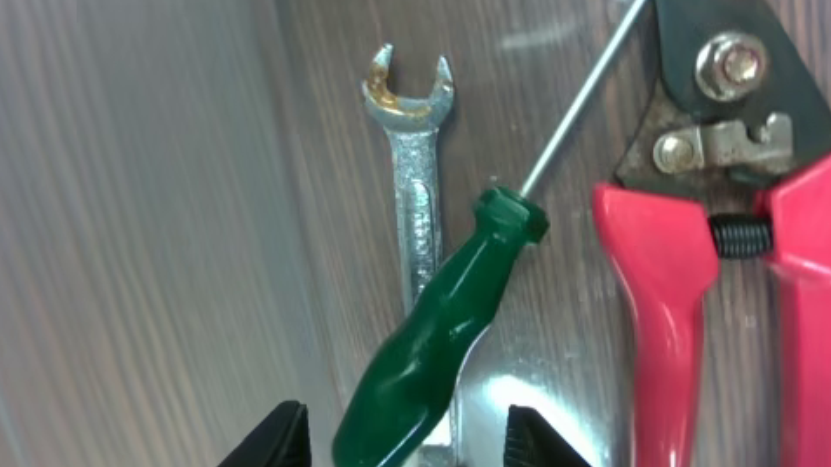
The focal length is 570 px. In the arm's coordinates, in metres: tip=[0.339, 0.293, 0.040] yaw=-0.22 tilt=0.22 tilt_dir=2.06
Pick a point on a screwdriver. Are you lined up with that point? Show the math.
Screwdriver: pixel (408, 380)
Where the gripper would land: (420, 366)
Error right in the picture ≈ -0.002 m
Error up in the picture ≈ -0.003 m
Picture right, in the arm's axes = (cos(yaw), sin(yaw)) = (cos(-0.22), sin(-0.22)) = (0.976, -0.218)
Picture up, in the arm's axes = (-sin(yaw), cos(yaw)) = (0.218, 0.976)
Move = error right × picture right + error up × picture up = -0.002 × (0.976, -0.218) + (-0.003) × (0.218, 0.976) = (-0.003, -0.002) m
Target = tip + move = (0.339, 0.293) + (-0.003, -0.002) = (0.336, 0.291) m
Distance to move = √((-0.003)² + (-0.002)²) = 0.004 m
Lined up (within 0.02 m)? 0.004 < 0.02, so yes
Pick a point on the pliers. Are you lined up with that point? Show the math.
Pliers: pixel (737, 143)
Where the gripper would land: (420, 366)
Error right in the picture ≈ 0.059 m
Error up in the picture ≈ 0.045 m
Picture right, in the arm's axes = (cos(yaw), sin(yaw)) = (cos(-0.22), sin(-0.22)) = (0.976, -0.218)
Picture up, in the arm's axes = (-sin(yaw), cos(yaw)) = (0.218, 0.976)
Move = error right × picture right + error up × picture up = 0.059 × (0.976, -0.218) + 0.045 × (0.218, 0.976) = (0.067, 0.031) m
Target = tip + move = (0.339, 0.293) + (0.067, 0.031) = (0.406, 0.324) m
Distance to move = √(0.067² + 0.031²) = 0.074 m
Lined up (within 0.02 m)? 0.074 ≥ 0.02, so no
